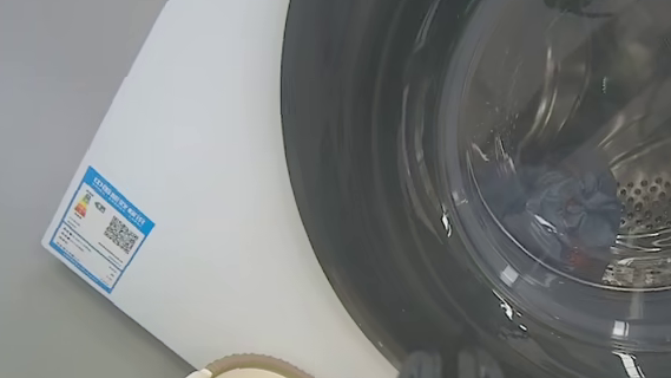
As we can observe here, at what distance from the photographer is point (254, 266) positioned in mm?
500

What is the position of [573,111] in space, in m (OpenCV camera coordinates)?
(0.167, -0.057, 0.401)

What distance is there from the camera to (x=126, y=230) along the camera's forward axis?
53.8 centimetres

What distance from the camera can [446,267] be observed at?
419 mm

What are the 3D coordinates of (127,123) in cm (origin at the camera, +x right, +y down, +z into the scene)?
(-15.4, -4.6, 49.9)

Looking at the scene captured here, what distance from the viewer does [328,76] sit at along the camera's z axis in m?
0.387

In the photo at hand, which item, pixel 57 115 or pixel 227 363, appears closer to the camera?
pixel 227 363

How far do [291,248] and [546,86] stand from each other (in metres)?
0.231

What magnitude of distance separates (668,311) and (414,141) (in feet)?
0.785

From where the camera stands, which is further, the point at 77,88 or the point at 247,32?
the point at 77,88

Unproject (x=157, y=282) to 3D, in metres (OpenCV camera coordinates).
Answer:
(-0.155, 0.085, 0.548)

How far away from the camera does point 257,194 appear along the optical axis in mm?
474

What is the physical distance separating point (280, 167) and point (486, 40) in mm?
174

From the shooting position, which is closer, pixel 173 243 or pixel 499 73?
pixel 499 73

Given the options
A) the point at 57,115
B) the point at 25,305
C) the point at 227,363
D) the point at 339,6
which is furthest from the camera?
the point at 57,115

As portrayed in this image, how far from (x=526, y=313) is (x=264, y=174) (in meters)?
0.228

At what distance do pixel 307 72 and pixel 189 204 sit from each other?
17.2 centimetres

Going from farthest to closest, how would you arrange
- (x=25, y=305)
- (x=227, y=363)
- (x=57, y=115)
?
(x=57, y=115) → (x=25, y=305) → (x=227, y=363)

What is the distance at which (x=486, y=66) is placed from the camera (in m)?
0.397

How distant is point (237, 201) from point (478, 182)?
7.41 inches

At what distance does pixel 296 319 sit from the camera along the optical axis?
1.651 ft

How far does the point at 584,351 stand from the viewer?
407 millimetres

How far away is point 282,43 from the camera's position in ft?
1.392
